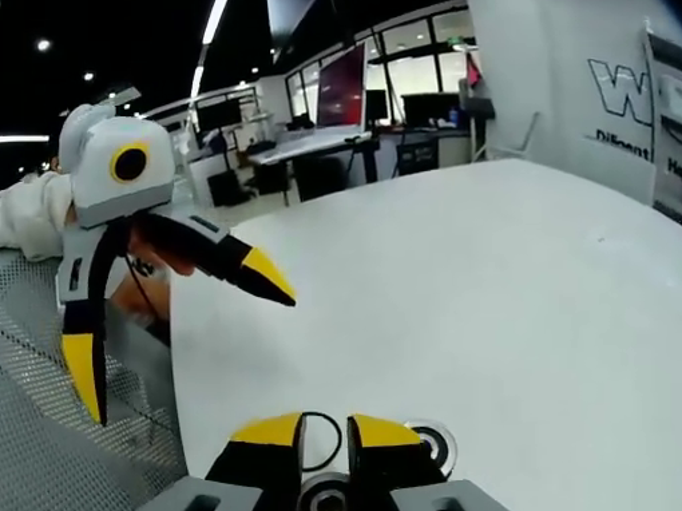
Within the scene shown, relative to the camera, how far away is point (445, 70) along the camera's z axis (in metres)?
2.374

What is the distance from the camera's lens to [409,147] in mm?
1856

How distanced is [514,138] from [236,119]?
2.678 m

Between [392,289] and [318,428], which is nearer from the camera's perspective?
[318,428]

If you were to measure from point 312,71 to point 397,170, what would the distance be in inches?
117.52

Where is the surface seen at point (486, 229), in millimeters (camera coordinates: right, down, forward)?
(214, -41, 379)

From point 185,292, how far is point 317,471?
10.96 inches

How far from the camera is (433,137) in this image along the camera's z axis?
1885 mm

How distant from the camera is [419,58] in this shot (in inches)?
102.23

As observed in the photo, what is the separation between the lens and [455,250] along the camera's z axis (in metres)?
0.335

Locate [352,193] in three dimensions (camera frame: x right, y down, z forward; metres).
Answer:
(0.024, -0.131, 0.587)

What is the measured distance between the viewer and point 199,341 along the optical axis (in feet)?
0.787

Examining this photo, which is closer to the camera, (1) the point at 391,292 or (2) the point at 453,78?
(1) the point at 391,292

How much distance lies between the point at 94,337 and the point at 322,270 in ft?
0.820

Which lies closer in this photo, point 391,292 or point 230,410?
point 230,410

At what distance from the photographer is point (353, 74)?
0.569 m

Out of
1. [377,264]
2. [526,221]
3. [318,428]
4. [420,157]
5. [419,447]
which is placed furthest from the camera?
[420,157]

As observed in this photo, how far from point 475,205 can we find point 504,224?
0.089 meters

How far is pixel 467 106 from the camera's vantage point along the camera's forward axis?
1.841 meters

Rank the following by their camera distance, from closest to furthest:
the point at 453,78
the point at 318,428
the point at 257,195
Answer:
1. the point at 318,428
2. the point at 453,78
3. the point at 257,195

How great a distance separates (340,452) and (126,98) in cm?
486.8

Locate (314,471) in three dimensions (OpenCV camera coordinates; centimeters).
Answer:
(-1.4, 12.6, 13.0)

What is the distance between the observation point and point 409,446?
0.075 m
